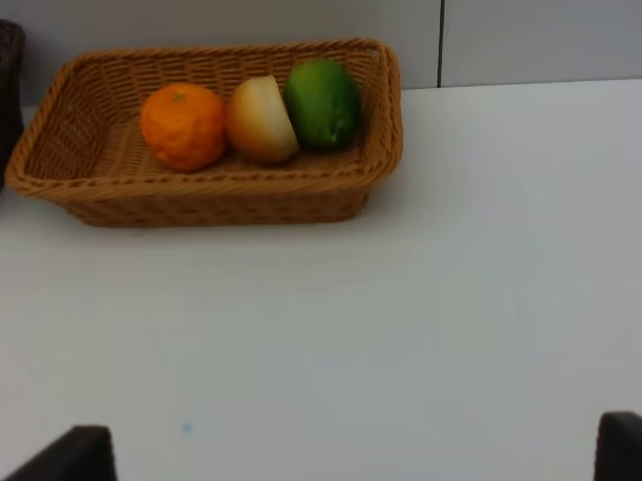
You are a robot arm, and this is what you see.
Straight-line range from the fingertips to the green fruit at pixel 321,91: 440 millimetres.
